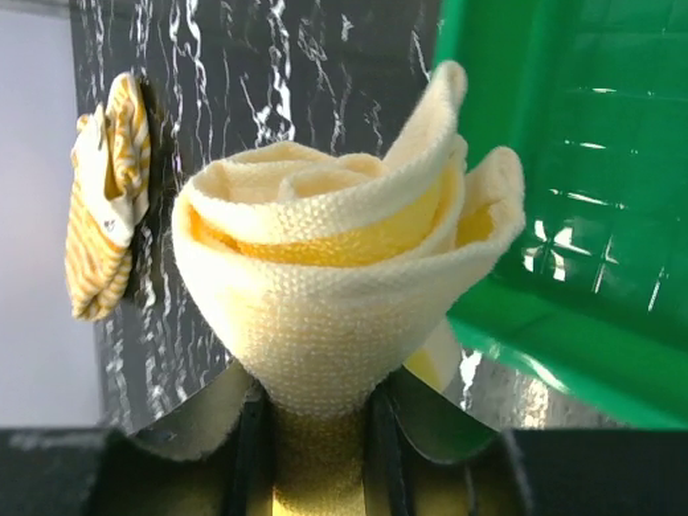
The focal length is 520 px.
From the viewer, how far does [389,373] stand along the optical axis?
100 millimetres

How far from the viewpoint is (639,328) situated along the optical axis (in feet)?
0.813

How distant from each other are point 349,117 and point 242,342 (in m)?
0.304

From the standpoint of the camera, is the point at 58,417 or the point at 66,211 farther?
the point at 58,417

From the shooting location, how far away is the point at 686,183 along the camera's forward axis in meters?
0.230

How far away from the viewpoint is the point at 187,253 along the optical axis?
0.088m

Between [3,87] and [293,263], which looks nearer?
[293,263]

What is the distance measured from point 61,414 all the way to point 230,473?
996mm

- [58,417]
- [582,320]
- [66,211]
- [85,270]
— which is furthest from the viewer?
[58,417]

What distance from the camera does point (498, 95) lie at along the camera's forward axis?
0.262 meters

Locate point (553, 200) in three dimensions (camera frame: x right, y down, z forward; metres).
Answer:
(0.109, -0.030, 0.272)

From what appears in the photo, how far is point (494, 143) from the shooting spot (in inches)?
10.65

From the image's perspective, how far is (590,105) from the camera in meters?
0.253

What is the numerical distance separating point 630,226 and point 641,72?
0.070 meters

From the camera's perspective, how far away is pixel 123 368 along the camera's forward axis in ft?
2.576

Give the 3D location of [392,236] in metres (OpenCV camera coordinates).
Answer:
(0.008, -0.004, 0.088)

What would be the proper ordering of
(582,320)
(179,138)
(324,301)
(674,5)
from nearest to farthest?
(324,301) → (674,5) → (582,320) → (179,138)

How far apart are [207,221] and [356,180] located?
0.094ft

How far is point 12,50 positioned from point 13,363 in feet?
1.601

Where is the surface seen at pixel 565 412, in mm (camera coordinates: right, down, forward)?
(120, 84, 283)

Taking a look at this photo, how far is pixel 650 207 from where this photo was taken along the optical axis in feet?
0.790

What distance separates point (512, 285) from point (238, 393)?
0.760ft
